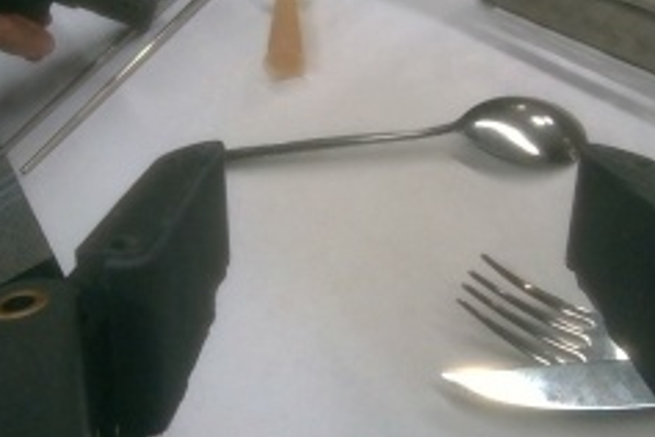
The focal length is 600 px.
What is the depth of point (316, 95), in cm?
30.0
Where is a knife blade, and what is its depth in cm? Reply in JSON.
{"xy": [584, 385], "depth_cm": 17.7}
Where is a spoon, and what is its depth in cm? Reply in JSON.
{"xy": [523, 128], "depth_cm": 25.0}
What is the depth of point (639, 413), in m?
0.173
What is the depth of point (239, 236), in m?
0.248
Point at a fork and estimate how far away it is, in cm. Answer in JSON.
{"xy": [551, 327], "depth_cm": 19.5}
